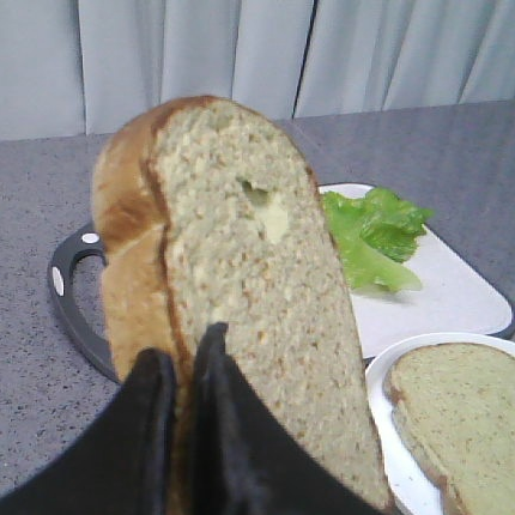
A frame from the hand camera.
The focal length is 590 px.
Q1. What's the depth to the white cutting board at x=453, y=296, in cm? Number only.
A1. 48.8

